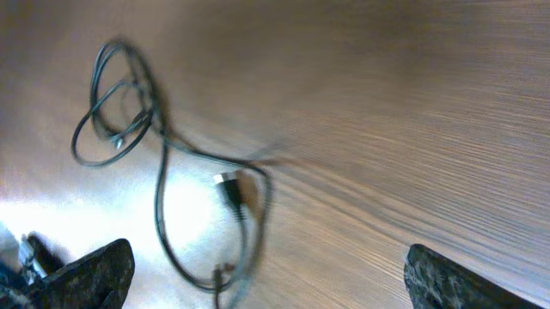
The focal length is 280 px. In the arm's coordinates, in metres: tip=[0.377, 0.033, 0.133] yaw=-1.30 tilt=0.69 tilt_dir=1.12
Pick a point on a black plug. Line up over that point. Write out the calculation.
Black plug: at (226, 179)
Where the gripper would land: (372, 200)
Offset right in the picture ≈ -0.148 m
Offset up in the picture ≈ 0.008 m
Picture right, in the arm's axes = (cos(yaw), sin(yaw)) = (cos(-1.30), sin(-1.30)) = (0.267, -0.964)
Picture up, in the arm's axes = (-sin(yaw), cos(yaw)) = (0.964, 0.267)
Move = offset right × picture right + offset up × picture up = -0.148 × (0.267, -0.964) + 0.008 × (0.964, 0.267) = (-0.032, 0.145) m
Goal = tip + move = (0.377, 0.033) + (-0.032, 0.145) = (0.345, 0.178) m
Distance to move = √((-0.032)² + 0.145²) = 0.148 m
Lined up to begin with (within 0.02 m)? 0.148 ≥ 0.02, so no
